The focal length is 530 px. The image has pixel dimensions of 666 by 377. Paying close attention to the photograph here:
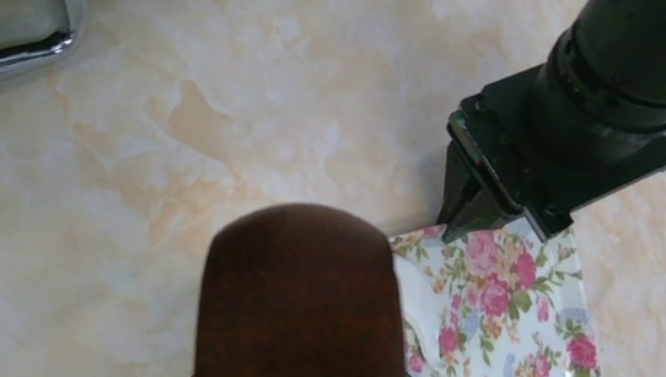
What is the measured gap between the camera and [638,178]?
0.245 m

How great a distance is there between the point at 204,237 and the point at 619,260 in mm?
383

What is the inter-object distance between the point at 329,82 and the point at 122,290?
6.08 inches

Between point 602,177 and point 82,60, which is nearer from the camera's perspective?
point 82,60

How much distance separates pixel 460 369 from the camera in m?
0.333

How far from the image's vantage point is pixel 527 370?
1.221ft

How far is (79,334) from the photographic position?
0.213 meters

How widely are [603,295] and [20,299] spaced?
43.1 centimetres

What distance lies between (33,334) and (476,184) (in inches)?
8.41

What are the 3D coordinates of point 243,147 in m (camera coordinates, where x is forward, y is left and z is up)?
(0.264, 0.044, 0.020)

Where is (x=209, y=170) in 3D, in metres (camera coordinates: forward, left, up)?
(0.252, 0.059, 0.009)

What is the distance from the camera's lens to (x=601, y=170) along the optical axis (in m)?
0.245

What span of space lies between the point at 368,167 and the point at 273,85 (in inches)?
2.88

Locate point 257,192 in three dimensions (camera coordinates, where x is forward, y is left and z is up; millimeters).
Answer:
(266, 38, -2)

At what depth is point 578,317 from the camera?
1.326 ft

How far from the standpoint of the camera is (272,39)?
0.279 m

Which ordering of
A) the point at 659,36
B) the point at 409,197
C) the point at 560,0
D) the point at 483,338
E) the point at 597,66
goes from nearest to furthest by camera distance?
1. the point at 659,36
2. the point at 597,66
3. the point at 409,197
4. the point at 483,338
5. the point at 560,0

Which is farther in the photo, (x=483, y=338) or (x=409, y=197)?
(x=483, y=338)

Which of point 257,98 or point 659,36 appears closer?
point 659,36

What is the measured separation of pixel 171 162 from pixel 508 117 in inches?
6.29

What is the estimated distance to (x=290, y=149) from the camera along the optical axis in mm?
280

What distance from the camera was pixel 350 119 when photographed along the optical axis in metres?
0.305

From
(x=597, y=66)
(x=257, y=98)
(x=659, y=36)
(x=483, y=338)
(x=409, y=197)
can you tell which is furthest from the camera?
(x=483, y=338)
